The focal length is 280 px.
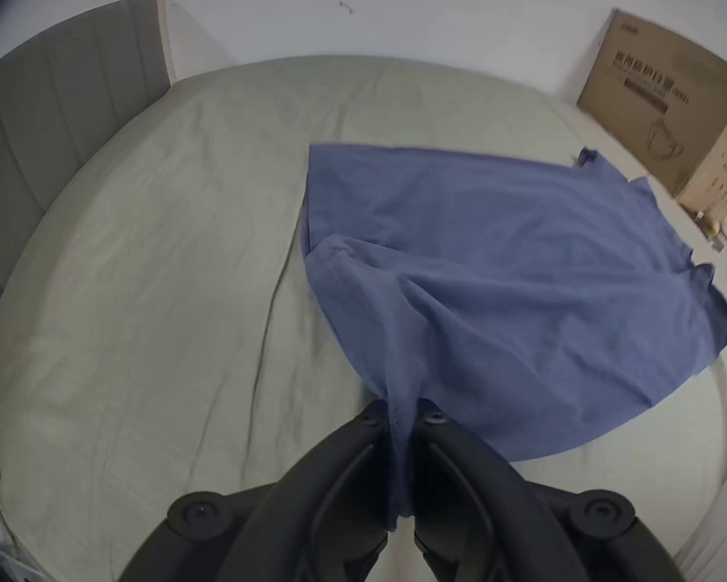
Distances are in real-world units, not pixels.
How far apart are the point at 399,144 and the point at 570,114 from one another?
75.2cm

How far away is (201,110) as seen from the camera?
0.405 m

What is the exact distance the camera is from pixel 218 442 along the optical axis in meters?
0.139

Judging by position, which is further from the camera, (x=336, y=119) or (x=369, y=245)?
(x=336, y=119)

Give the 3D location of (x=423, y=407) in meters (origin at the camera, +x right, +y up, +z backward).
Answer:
(0.021, -0.042, -0.093)

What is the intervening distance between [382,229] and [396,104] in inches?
12.45

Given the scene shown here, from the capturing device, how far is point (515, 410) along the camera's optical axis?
144 mm

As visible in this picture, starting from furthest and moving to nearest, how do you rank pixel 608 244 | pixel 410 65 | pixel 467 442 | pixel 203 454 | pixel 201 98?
pixel 410 65
pixel 201 98
pixel 608 244
pixel 203 454
pixel 467 442

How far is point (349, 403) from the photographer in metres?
0.156

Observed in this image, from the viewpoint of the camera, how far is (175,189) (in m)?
0.263

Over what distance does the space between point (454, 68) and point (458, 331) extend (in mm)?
909

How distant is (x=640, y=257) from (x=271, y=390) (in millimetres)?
429

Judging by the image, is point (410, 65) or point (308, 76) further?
point (410, 65)

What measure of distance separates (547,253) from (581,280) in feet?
0.141

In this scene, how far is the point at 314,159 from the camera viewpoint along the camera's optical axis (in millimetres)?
284

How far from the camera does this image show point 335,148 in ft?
0.978

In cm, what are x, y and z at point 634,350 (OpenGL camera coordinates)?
(24.4, -5.6, -16.5)

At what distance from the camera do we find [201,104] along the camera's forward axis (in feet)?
1.397

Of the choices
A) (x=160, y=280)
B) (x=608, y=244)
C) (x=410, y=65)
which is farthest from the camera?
(x=410, y=65)

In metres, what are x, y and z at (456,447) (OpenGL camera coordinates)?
(0.026, -0.045, -0.068)

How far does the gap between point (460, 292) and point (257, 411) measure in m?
0.154

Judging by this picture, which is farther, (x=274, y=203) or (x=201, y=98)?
(x=201, y=98)

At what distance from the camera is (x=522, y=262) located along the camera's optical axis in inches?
8.20
